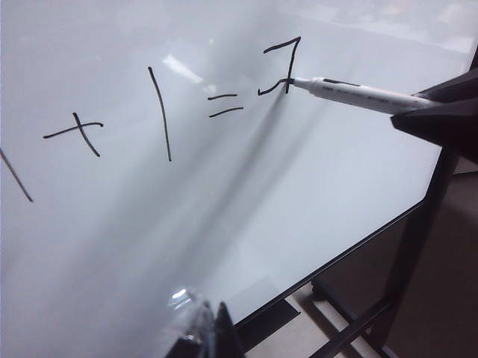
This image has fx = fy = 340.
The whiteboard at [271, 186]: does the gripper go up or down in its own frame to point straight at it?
down
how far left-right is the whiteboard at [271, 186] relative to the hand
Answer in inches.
1.3 right
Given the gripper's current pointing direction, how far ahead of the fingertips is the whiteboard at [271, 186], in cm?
23.0
